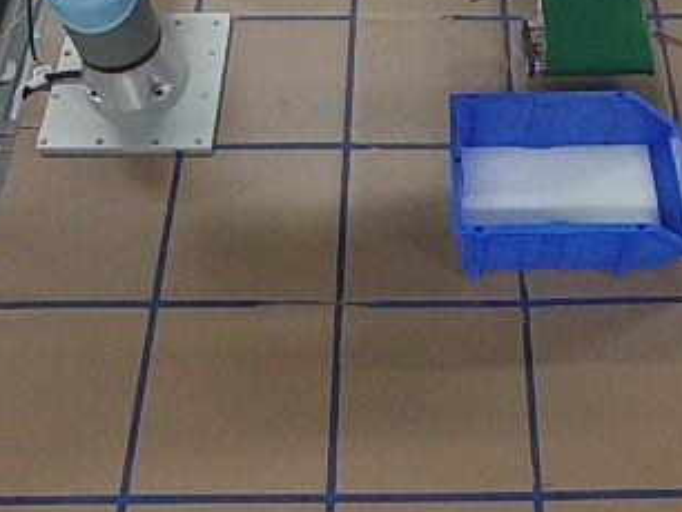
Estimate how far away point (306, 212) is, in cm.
112.6
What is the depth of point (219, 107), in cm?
120.7
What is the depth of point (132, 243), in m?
1.111
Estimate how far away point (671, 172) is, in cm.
108.7
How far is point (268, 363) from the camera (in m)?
1.025
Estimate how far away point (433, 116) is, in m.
1.200
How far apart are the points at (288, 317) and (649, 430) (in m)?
0.465
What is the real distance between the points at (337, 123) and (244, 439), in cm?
45.9
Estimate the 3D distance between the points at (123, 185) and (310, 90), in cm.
30.0
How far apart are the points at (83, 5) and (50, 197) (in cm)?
28.8
